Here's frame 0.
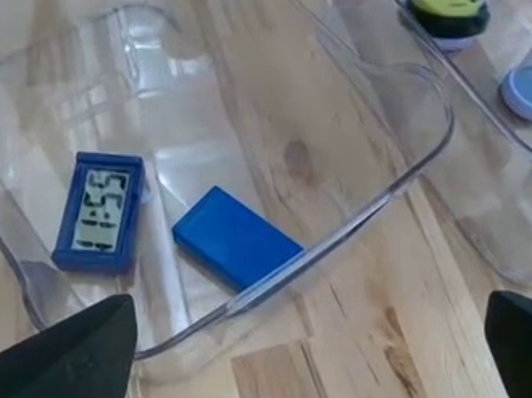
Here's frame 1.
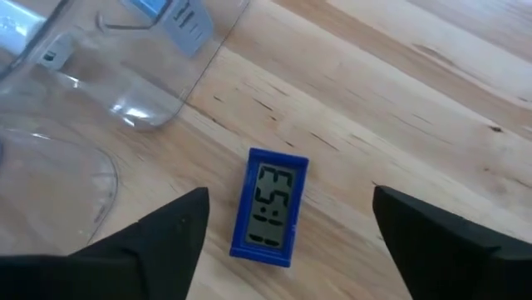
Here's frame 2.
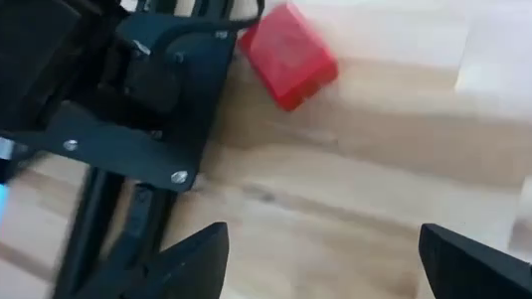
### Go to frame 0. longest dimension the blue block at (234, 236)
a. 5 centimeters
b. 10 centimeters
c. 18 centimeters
a

